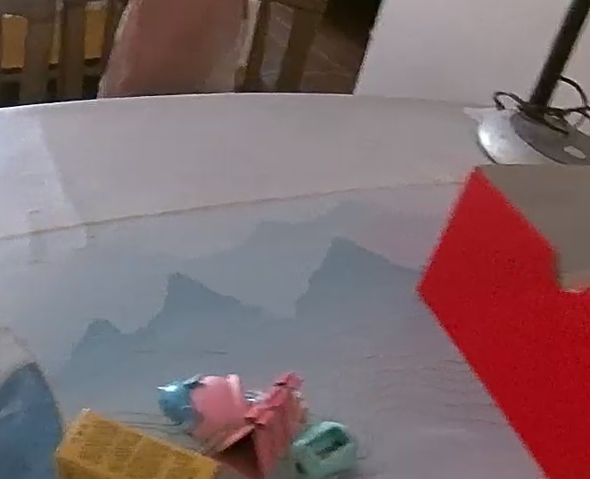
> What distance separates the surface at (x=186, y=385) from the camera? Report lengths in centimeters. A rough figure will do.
approximately 32 cm
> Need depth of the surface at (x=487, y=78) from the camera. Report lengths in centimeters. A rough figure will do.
approximately 105 cm
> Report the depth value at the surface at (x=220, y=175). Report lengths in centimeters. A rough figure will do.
approximately 53 cm
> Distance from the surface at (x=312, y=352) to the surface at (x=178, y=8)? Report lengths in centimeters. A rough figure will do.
approximately 77 cm
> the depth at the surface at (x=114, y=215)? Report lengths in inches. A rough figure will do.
approximately 18 in
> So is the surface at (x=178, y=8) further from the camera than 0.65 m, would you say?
yes
